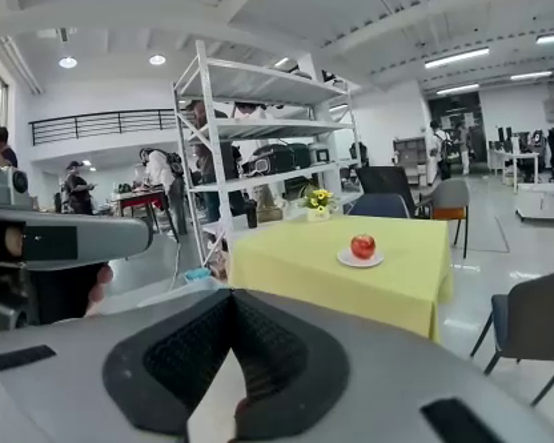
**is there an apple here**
Yes

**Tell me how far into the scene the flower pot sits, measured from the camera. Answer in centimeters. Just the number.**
109.4

